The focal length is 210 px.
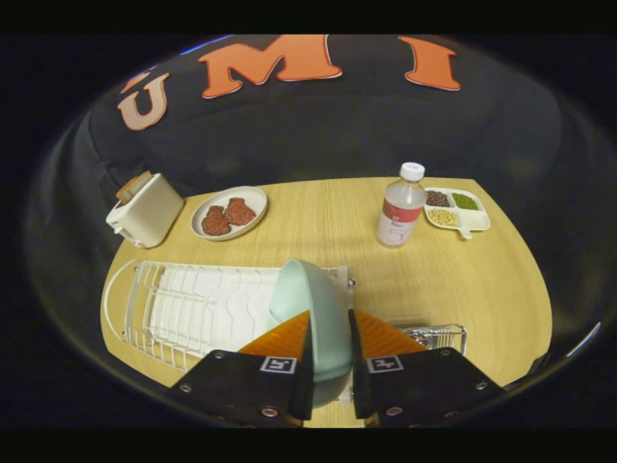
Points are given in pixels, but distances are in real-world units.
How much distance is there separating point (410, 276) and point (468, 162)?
17.69 inches

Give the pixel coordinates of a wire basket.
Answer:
[439,335]

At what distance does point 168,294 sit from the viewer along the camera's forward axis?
35.9 cm

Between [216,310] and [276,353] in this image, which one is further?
[216,310]

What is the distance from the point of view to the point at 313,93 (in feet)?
1.180

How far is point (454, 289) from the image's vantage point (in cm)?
29.7

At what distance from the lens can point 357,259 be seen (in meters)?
0.369

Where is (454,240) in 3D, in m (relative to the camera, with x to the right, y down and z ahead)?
(0.298, 0.017, 0.357)

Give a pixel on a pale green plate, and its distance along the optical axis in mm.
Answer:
(327, 319), 105 mm

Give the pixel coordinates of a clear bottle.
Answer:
(402, 209)

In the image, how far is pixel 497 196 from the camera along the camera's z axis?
51.1 cm

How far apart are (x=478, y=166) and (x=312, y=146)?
497 mm

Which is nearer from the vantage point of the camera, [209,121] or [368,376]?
[368,376]

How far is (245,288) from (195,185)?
1.525ft

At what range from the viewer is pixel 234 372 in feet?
0.199

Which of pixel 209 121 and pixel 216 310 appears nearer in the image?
pixel 216 310

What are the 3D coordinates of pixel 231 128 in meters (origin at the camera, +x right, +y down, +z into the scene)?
(-0.198, -0.295, 0.441)

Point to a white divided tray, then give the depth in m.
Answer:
(458, 210), 0.384 m

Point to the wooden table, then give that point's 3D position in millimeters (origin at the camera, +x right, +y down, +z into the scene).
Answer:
(488,290), at (339, 125, 275)

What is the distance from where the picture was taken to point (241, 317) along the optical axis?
1.027ft

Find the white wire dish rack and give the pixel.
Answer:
[192, 308]

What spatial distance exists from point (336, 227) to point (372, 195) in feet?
0.426

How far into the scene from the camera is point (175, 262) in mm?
422
